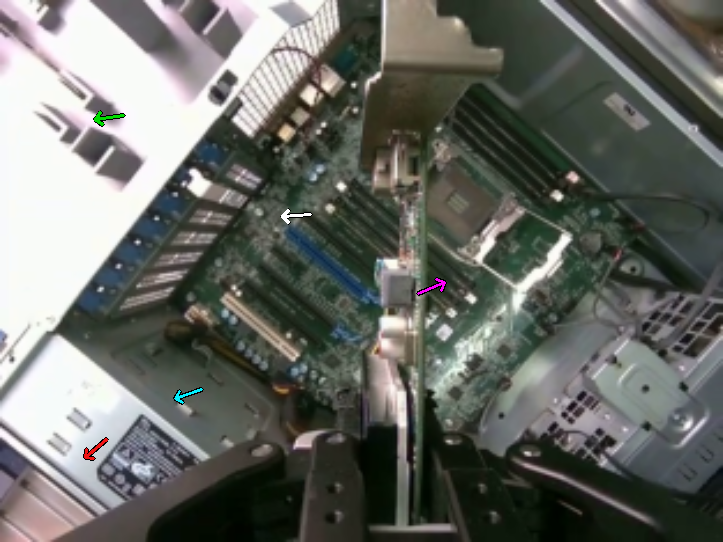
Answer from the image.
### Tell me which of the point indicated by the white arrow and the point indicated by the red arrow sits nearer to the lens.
The nearer one is the point indicated by the red arrow.

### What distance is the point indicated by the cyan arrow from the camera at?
Roughly 29.3 cm.

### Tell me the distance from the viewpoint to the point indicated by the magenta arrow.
About 39.9 cm.

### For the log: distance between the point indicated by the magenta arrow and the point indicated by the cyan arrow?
They're about 23.7 cm apart.

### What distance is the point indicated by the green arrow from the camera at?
Somewhere near 40.7 cm.

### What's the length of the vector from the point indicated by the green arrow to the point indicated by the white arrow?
Looks like 19.8 cm.

